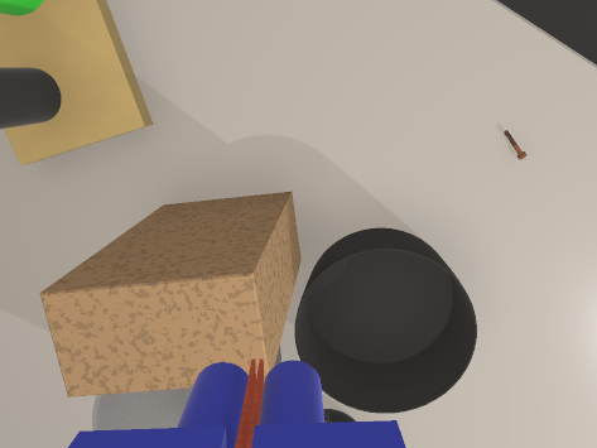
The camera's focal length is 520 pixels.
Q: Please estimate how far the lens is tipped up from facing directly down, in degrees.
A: 17
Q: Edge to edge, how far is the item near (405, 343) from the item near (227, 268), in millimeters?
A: 7
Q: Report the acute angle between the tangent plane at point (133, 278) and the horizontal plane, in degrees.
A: 89
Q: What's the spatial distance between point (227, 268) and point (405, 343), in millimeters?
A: 199
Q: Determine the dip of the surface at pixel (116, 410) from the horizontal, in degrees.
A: 83
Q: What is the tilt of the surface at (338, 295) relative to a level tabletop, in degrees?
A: 0
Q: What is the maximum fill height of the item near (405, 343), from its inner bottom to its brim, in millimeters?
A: 52
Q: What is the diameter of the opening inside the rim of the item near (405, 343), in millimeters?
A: 107
